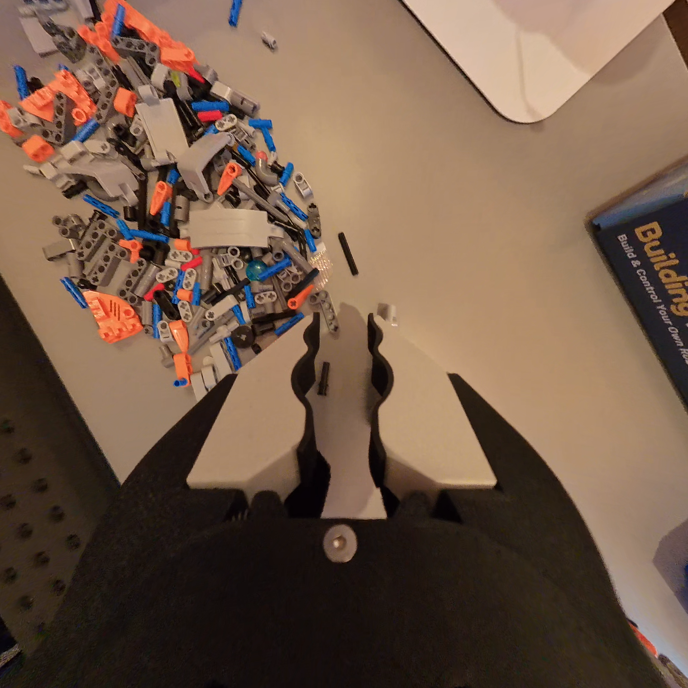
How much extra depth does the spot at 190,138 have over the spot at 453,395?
About 11.4 centimetres
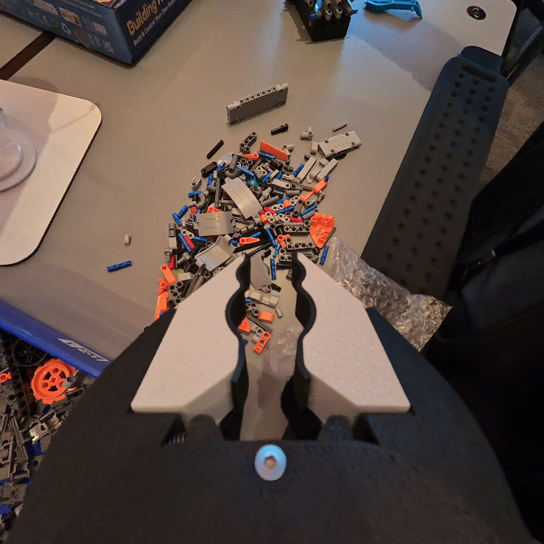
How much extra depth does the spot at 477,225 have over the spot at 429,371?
About 23.9 centimetres
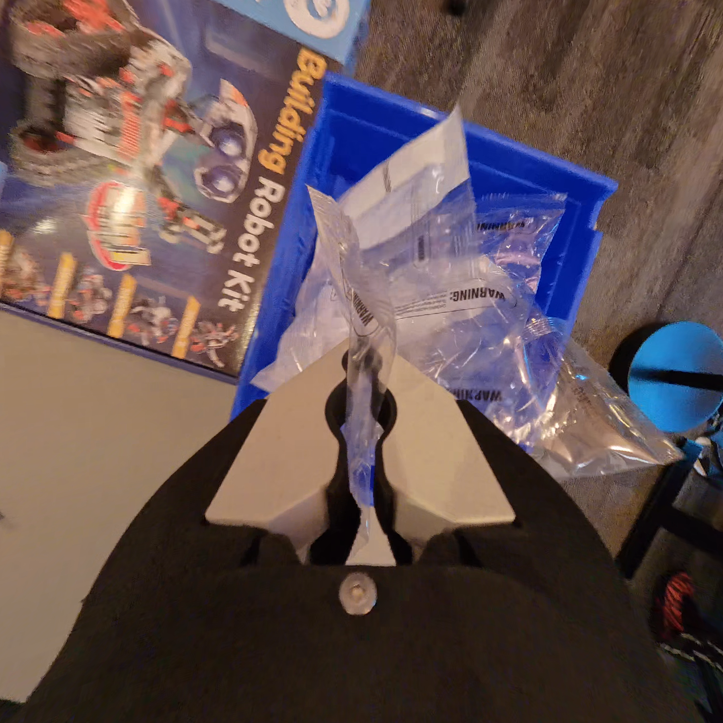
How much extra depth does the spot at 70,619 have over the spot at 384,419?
About 21.6 centimetres
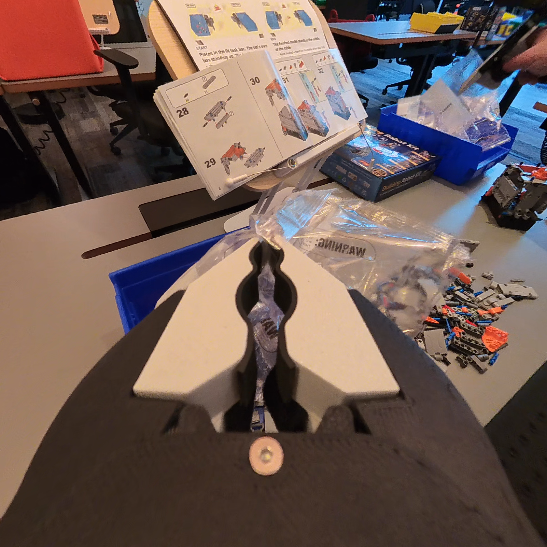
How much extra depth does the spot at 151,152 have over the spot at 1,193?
About 56.2 centimetres
